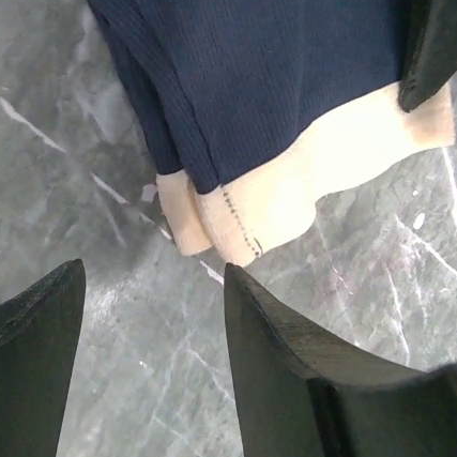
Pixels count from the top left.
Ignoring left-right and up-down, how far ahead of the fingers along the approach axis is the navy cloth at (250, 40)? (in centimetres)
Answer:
Roughly 7.4cm
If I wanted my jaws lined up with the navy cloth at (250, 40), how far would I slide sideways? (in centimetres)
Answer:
Right by 3.4cm
